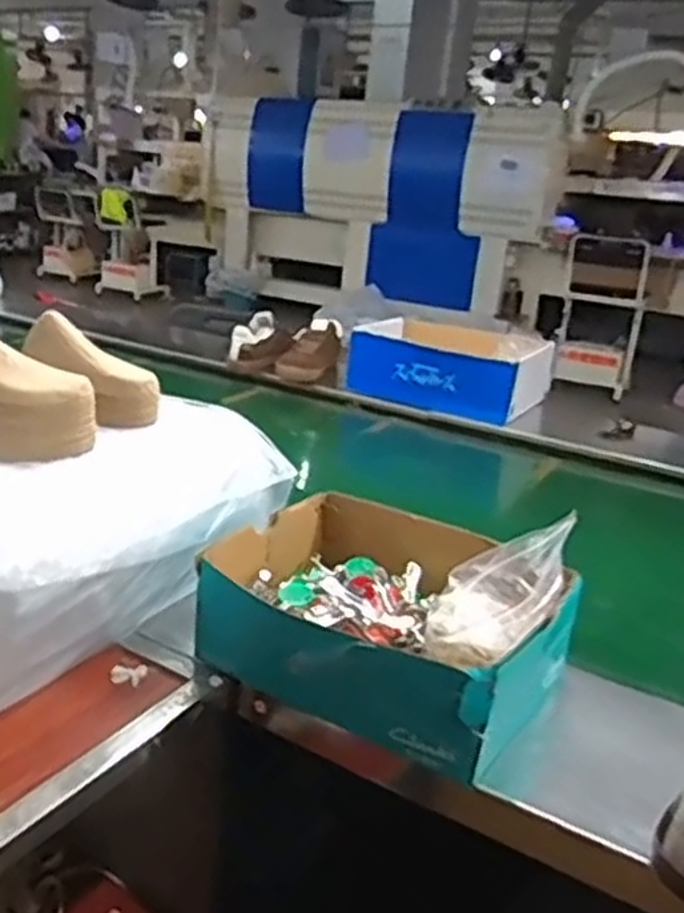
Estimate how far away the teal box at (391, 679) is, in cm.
85.0
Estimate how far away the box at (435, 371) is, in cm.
179.8
